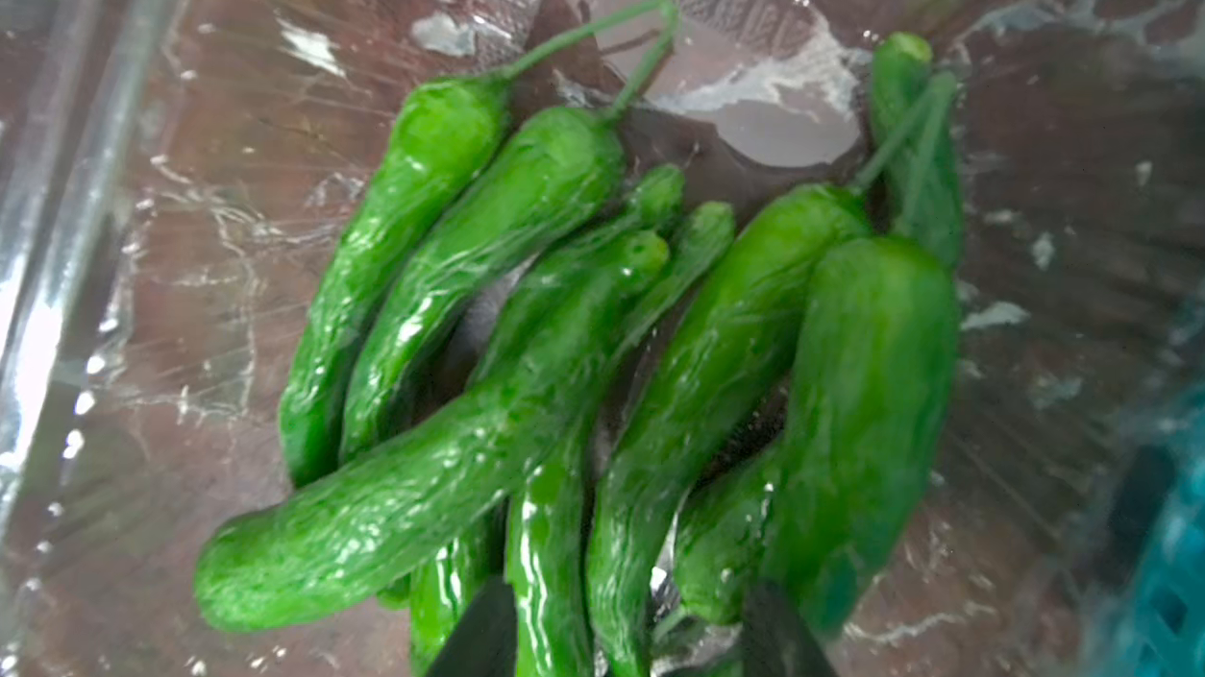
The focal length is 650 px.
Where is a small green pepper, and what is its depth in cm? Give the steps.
Position in the image: (299, 559)
Edges: (212, 623), (613, 336)
Apparent size = sqrt((613 - 212)**2 + (623 - 336)**2) = 493 px
True size ~ 8.6 cm
Depth = focal length * true size / apparent size = 650 * 8.6 / 493 = 11.3 cm
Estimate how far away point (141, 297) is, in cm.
14.2
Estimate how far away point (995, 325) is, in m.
0.125
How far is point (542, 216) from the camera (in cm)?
11.2
